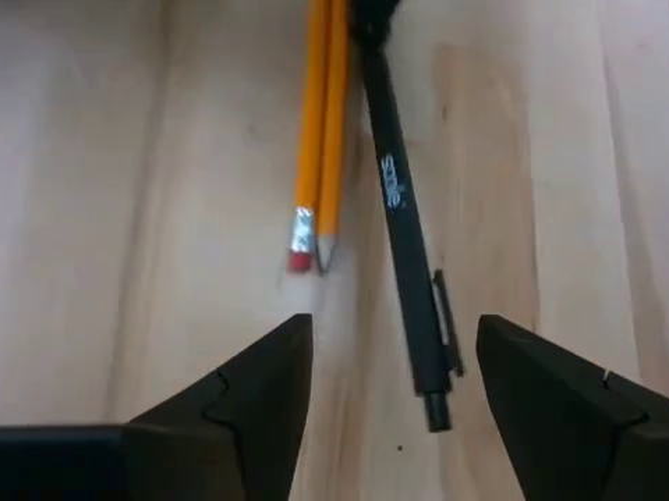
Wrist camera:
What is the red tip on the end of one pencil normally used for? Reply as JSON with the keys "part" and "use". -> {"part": "eraser", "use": "rubbing out pencil marks"}
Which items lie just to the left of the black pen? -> Two orange-yellow pencils
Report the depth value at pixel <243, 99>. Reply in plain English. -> That's 167 millimetres.
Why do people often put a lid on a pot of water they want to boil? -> The lid traps heat, so the water boils sooner.
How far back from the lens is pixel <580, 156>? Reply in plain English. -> Looks like 201 millimetres.
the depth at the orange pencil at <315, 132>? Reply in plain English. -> That's 162 millimetres.
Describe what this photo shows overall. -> A wooden surface is seen from above, with a few writing tools lying on it side by side. Dark gripper fingers reach in from the bottom corners of the view.
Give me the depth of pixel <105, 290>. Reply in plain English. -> It's about 142 millimetres away.
